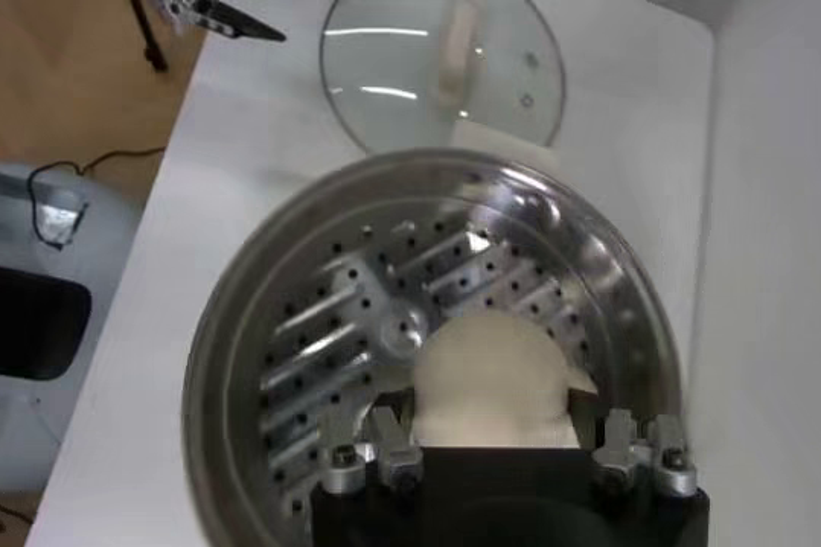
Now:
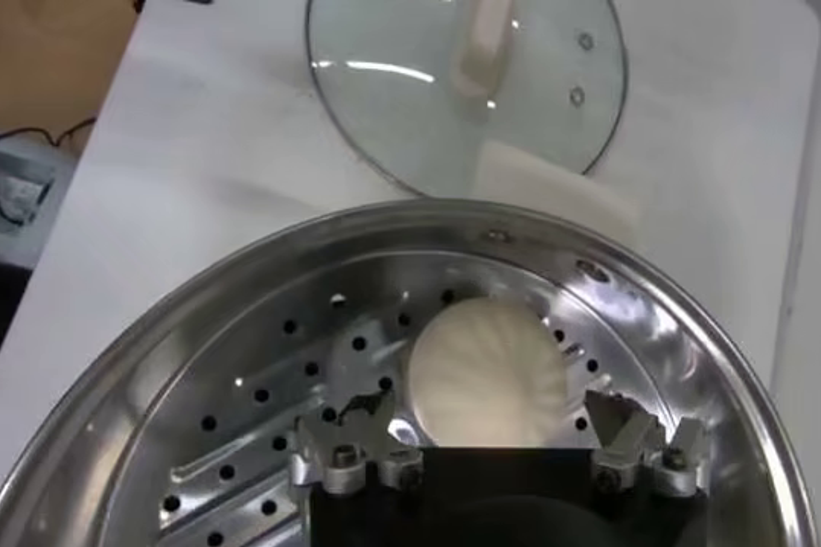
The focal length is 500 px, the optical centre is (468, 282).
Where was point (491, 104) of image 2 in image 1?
[463, 113]
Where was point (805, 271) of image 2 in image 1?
[712, 225]
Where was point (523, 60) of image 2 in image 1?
[484, 77]
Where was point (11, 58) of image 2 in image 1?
[37, 105]
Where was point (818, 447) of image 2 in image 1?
[726, 350]
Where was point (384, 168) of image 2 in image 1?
hidden
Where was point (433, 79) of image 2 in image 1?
[418, 96]
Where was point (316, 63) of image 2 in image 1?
[330, 89]
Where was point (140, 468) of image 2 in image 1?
[259, 325]
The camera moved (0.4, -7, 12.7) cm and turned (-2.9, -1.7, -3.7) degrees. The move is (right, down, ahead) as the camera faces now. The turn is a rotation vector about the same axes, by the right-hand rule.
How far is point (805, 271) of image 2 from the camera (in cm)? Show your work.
Same point in image 1: (712, 225)
Lens distortion: small
With the camera's turn undone = (712, 225) rotated by (2.9, 1.7, 3.7) degrees = (736, 215)
Shift in x = 736 - 805 = -69 px
Pixels from centre = 736 - 468 = 268 px
Depth = (focal length * move right - pixels from centre * move ahead) / shift = (500 * 0.4 - 268 * 12.7) / (-69) = (200 - 3403.6) / (-69) = -3203.6 / (-69) = 46.4 cm
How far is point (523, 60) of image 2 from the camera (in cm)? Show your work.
Same point in image 1: (484, 77)
Lens distortion: small
With the camera's turn undone = (484, 77) rotated by (2.9, 1.7, 3.7) degrees = (514, 48)
Shift in y = 48 - 60 = -12 px
Pixels from centre = 48 - 282 = -234 px
Depth = (focal length * move down - pixels from centre * move ahead) / shift = (500 * (-7) - (-234) * 12.7) / (-12) = (-3500 - (-2971.8)) / (-12) = -528.2 / (-12) = 44.0 cm
